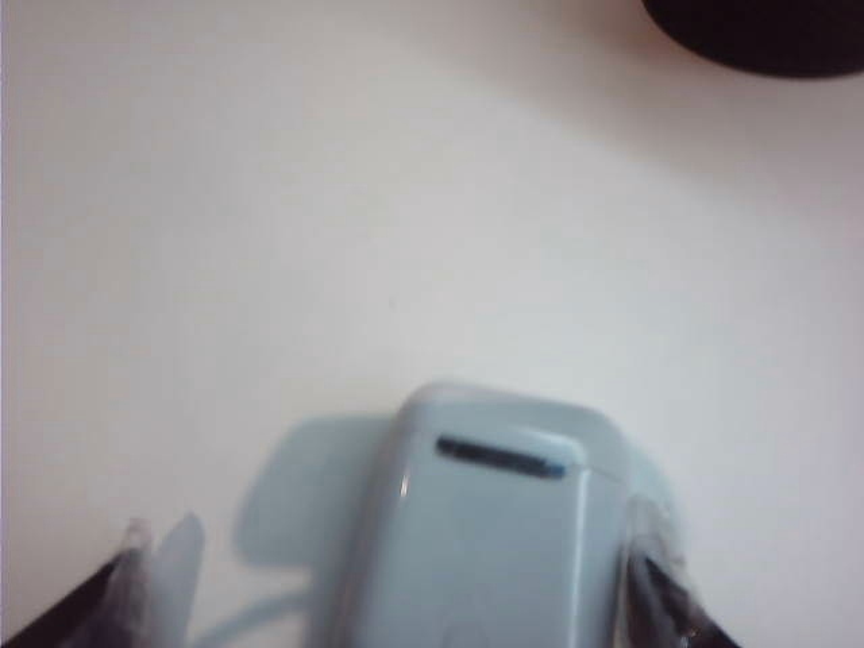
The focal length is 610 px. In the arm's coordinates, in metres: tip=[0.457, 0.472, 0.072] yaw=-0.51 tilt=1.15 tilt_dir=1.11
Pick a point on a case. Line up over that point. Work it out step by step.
Case: at (486, 540)
Going straight down, the gripper lands at: (382, 561)
Offset right in the picture ≈ 0.016 m
Offset up in the picture ≈ 0.002 m
Picture right, in the arm's axes = (cos(yaw), sin(yaw)) = (cos(-0.51), sin(-0.51)) = (0.873, -0.488)
Picture up, in the arm's axes = (-sin(yaw), cos(yaw)) = (0.488, 0.873)
Move = offset right * picture right + offset up * picture up = 0.016 * (0.873, -0.488) + 0.002 * (0.488, 0.873) = (0.015, -0.006) m
Target = tip + move = (0.457, 0.472) + (0.015, -0.006) = (0.472, 0.466) m
Distance to move = sqrt(0.015^2 + (-0.006)^2) = 0.016 m
Already lined up (within 0.02 m)? 0.016 < 0.02, so yes
